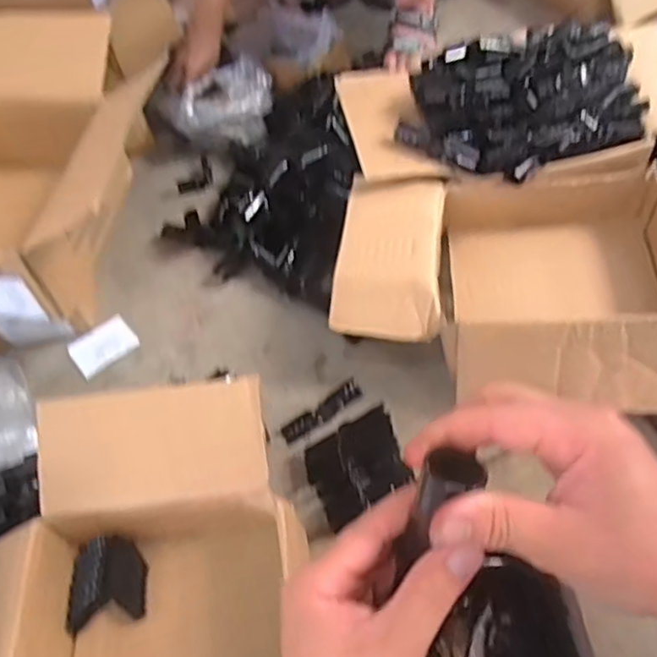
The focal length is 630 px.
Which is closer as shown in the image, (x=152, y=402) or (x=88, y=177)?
(x=152, y=402)

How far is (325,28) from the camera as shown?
1.276m

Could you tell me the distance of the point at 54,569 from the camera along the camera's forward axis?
0.741 m

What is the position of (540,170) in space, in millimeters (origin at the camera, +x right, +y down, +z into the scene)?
(316, -235, 941)

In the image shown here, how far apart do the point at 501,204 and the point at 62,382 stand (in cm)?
72.1

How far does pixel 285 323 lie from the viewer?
1.007m

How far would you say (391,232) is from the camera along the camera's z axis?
88.6 cm

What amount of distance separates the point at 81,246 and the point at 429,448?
0.755 metres

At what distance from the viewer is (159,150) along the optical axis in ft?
4.203

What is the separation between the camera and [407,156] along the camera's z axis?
952 millimetres

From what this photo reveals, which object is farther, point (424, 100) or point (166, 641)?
point (424, 100)

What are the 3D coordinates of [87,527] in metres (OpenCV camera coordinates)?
(-0.283, 0.234, 0.746)

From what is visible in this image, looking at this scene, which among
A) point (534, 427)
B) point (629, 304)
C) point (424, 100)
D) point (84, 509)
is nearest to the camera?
point (534, 427)

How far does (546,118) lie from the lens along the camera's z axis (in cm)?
95.9

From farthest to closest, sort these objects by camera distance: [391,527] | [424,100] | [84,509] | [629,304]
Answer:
1. [424,100]
2. [629,304]
3. [84,509]
4. [391,527]

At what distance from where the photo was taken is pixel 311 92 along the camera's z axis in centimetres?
116.0

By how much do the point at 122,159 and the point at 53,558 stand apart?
0.567 metres

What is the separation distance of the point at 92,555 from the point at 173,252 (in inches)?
20.34

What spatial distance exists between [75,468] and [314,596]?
502 mm

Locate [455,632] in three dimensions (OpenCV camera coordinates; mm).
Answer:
(145, 347, 709)

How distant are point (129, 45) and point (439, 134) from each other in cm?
66.2

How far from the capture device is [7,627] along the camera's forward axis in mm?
667
